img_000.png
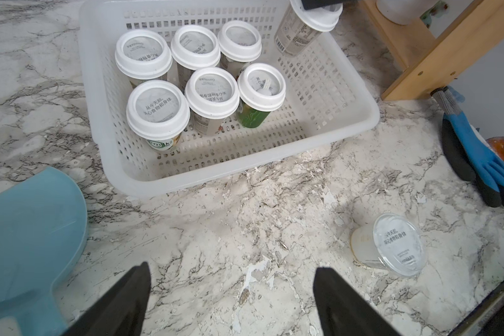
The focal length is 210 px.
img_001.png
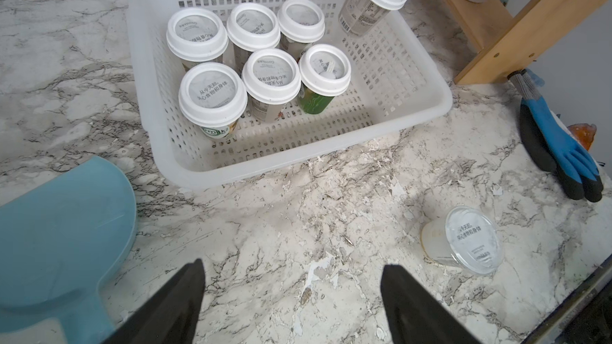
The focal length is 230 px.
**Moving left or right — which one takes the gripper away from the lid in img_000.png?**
right

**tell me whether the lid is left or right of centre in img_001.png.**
left

